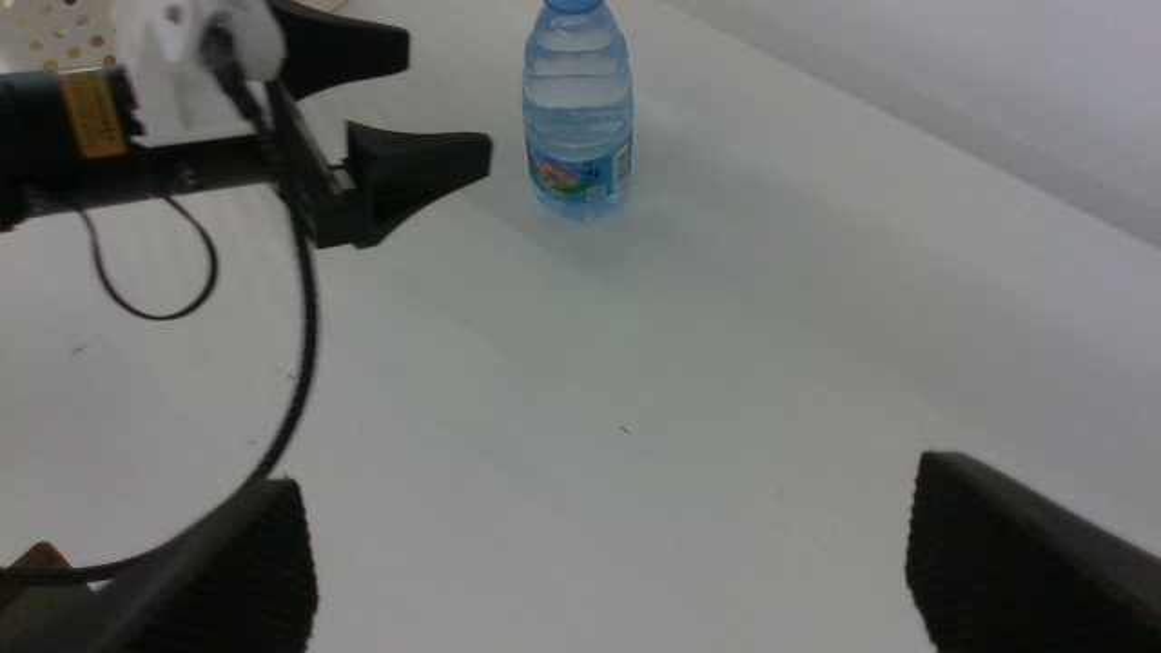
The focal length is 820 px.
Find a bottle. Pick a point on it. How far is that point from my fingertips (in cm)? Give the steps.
Where the fingertips would meet: pixel (617, 551), depth ≈ 11.9 cm
Bottle: pixel (577, 80), depth ≈ 44.9 cm
Forward = object depth - fingertip depth = 44.9 - 11.9 = 33.0 cm
Right of the fingertips ≈ -0.2 cm
Down from the fingertips ≈ -16.9 cm
Total distance = √(forward² + right² + down²) = √(33.0² + (-0.2)² + (-16.9)²) = 37.1 cm
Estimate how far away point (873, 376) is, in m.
0.482
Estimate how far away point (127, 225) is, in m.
0.545
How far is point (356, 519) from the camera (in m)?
0.438
